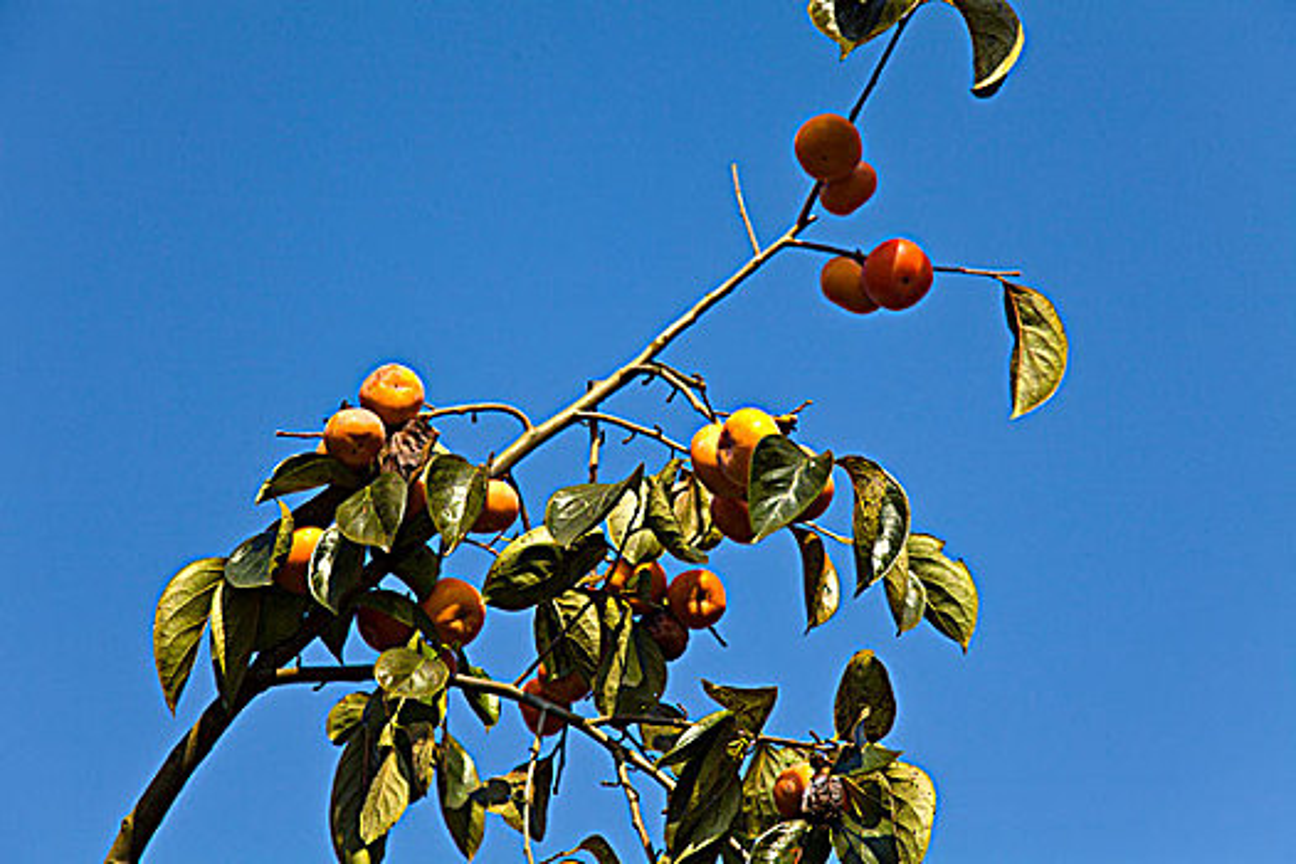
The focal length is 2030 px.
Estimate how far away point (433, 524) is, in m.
1.613
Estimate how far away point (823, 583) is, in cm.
170.1
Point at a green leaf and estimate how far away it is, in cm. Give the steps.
Location: (183, 623)
Endpoints: (166, 704), (203, 559)
Apparent size = √((203 − 166)² + (704 − 559)²) = 150 px
Physical size ≈ 11.8 cm
Depth = focal length × physical size / apparent size = 2030 × 11.8 / 150 = 159.7 cm
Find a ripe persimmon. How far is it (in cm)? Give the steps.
Location: (741, 440)
Endpoints: (729, 477), (756, 408)
Apparent size = √((756 − 729)² + (477 − 408)²) = 74 px
Physical size ≈ 5.8 cm
Depth = focal length × physical size / apparent size = 2030 × 5.8 / 74 = 159.1 cm
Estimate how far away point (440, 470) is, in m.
1.603
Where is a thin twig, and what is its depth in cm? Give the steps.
Location: (857, 109)
Endpoints: (798, 223), (909, 13)
Apparent size = √((909 − 798)² + (223 − 13)²) = 238 px
Physical size ≈ 19.8 cm
Depth = focal length × physical size / apparent size = 2030 × 19.8 / 238 = 168.9 cm
